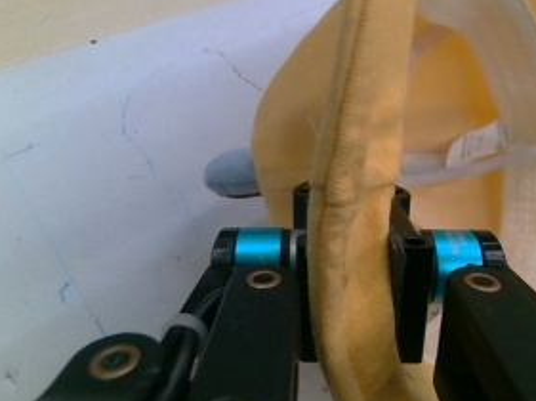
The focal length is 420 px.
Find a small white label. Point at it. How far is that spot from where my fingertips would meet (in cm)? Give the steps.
Where the fingertips would meet: pixel (342, 222), depth ~ 11.4 cm
Small white label: pixel (483, 142), depth ~ 21.2 cm
Forward = object depth - fingertip depth = 21.2 - 11.4 = 9.8 cm
Right of the fingertips ~ 8.1 cm
Down from the fingertips ~ -3.5 cm
Distance = sqrt(forward**2 + right**2 + down**2) = sqrt(9.8**2 + 8.1**2 + (-3.5)**2) = 13.2 cm
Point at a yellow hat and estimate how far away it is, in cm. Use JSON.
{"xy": [472, 71], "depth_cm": 20.3}
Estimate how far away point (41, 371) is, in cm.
15.3
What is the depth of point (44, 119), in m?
0.20
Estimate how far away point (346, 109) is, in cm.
8.1
